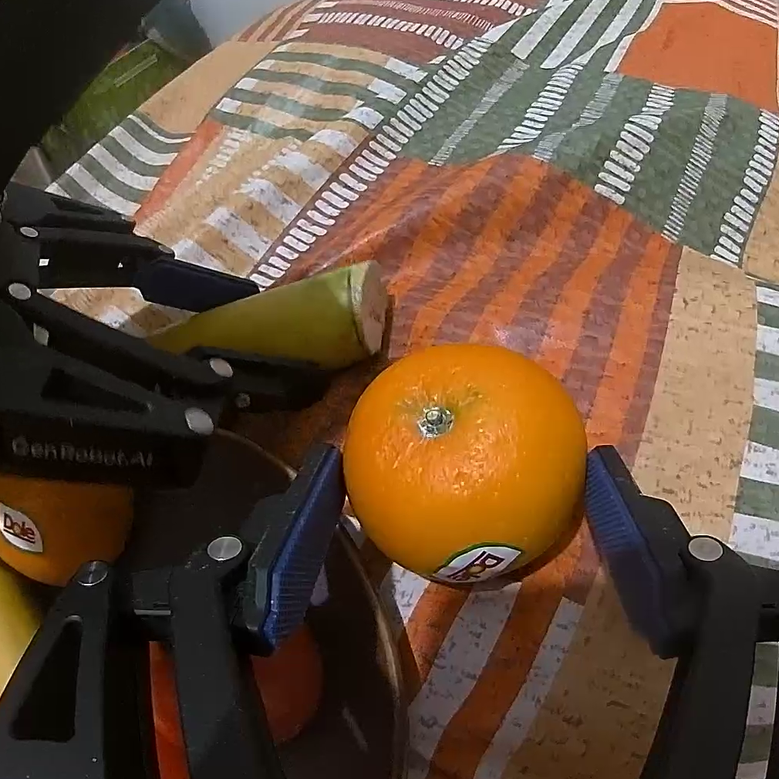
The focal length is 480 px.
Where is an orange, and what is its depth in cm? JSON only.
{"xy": [463, 460], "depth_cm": 9.6}
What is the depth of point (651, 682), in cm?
8.7
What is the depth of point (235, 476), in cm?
13.9
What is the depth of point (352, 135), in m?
0.241
